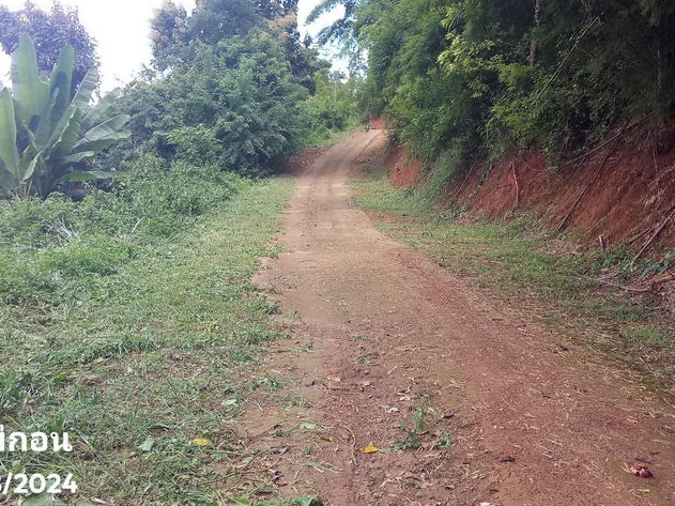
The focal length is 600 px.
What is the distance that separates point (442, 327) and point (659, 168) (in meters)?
5.49

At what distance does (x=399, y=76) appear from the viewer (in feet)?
71.2

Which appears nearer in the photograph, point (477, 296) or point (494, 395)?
point (494, 395)

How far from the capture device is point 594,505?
3.19 metres

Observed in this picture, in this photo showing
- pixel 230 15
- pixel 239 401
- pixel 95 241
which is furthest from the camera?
pixel 230 15

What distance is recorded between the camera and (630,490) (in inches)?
130

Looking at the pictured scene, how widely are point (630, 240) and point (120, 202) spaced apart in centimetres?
1183

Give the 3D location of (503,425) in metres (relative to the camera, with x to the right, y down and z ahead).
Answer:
(1.17, 1.21, 4.12)

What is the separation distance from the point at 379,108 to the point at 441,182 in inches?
412

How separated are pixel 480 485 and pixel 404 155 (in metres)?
24.6

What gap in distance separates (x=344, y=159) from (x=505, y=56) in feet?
74.3

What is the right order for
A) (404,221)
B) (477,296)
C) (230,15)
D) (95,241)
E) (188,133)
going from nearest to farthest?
(477,296), (95,241), (404,221), (188,133), (230,15)

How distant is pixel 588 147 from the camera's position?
38.2 feet

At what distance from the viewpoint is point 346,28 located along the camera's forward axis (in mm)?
27826

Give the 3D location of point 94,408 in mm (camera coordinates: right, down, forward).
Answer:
(-1667, 1075, 4372)

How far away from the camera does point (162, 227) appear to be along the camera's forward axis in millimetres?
12969

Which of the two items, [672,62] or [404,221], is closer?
[672,62]

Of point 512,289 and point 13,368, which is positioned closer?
point 13,368

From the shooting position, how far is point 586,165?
1158 cm

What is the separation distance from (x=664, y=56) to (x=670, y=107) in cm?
101

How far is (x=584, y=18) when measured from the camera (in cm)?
911

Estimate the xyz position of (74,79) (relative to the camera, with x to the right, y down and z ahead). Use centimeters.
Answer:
(-1359, -904, 3292)

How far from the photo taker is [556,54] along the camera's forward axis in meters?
11.0
